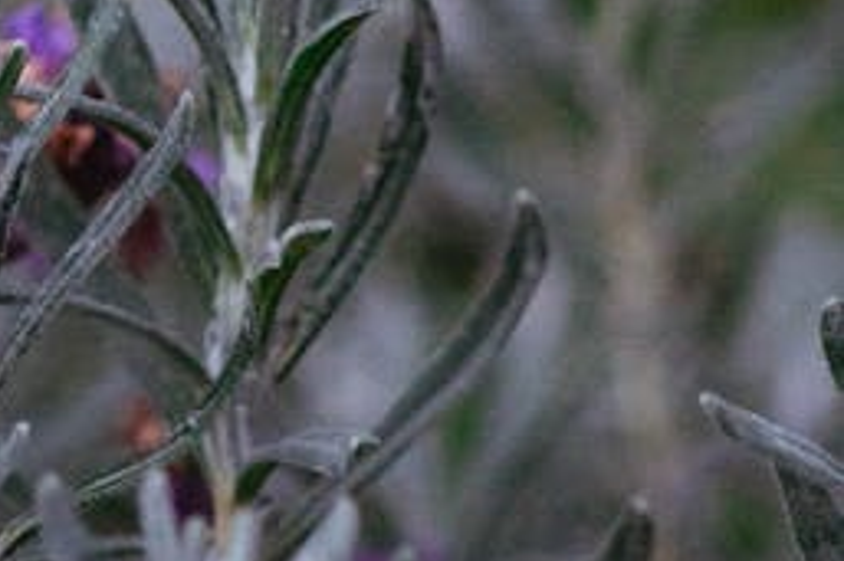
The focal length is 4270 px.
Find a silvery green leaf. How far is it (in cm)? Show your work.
Pixel: (376, 182)
Edge pixels: (284, 375), (431, 4)
Span in pixels = √((431 - 284)² + (375 - 4)²) = 399 px
Physical span ≈ 3.7 cm
Distance from the camera = focal length · physical span / span in pixels = 4270 · 3.7 / 399 = 39.6 cm
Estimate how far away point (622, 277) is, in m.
0.518
